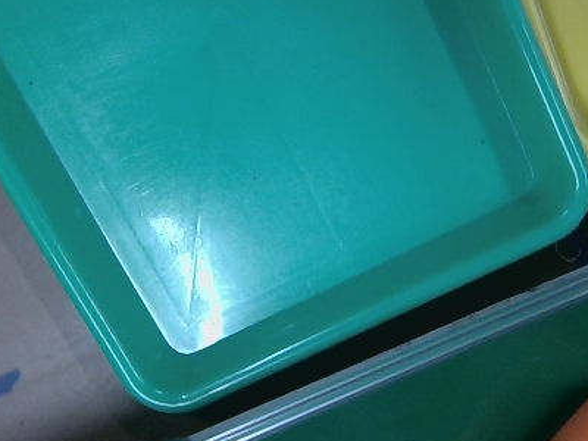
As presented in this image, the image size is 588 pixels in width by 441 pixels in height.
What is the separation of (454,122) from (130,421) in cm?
23.4

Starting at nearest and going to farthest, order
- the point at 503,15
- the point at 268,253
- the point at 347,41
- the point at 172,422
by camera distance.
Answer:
the point at 503,15 < the point at 347,41 < the point at 268,253 < the point at 172,422

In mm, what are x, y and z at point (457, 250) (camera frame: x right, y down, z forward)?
(81, 15, 332)

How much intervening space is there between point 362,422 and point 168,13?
20.8 cm

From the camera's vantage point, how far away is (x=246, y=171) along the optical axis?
34.3 centimetres

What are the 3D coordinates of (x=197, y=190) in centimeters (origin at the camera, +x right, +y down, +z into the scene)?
(-4.8, -1.5, 34.7)

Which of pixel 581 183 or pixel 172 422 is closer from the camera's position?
pixel 581 183

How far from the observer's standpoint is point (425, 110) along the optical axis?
1.087ft

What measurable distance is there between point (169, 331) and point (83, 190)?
3.34 inches

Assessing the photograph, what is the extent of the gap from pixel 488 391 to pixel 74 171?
22.4cm

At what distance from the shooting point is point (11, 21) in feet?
1.088

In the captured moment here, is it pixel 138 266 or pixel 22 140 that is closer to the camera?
pixel 22 140

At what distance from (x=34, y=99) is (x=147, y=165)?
6.2cm

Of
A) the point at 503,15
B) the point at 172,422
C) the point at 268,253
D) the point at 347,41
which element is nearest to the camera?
the point at 503,15

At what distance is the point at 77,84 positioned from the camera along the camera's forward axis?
33.7 centimetres

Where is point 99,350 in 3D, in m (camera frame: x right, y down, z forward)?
(-0.102, 0.068, 0.370)

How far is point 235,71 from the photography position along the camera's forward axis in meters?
0.332

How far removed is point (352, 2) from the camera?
1.053 feet

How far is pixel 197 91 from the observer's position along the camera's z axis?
1.099 ft

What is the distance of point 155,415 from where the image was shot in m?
0.378

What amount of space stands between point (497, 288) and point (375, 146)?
0.102 m

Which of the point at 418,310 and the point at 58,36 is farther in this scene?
the point at 418,310

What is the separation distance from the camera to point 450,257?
1.088 ft
